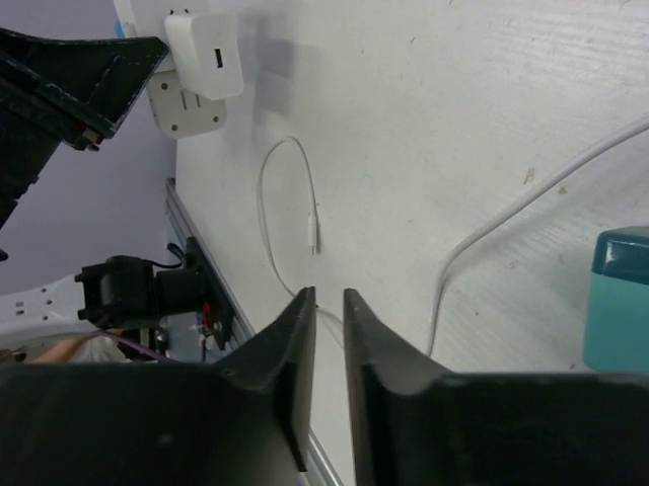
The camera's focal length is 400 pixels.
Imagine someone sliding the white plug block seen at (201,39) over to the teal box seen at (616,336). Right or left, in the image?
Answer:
right
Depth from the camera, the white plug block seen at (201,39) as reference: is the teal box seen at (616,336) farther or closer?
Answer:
closer
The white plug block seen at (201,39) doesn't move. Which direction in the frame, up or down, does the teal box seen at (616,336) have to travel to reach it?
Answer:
up
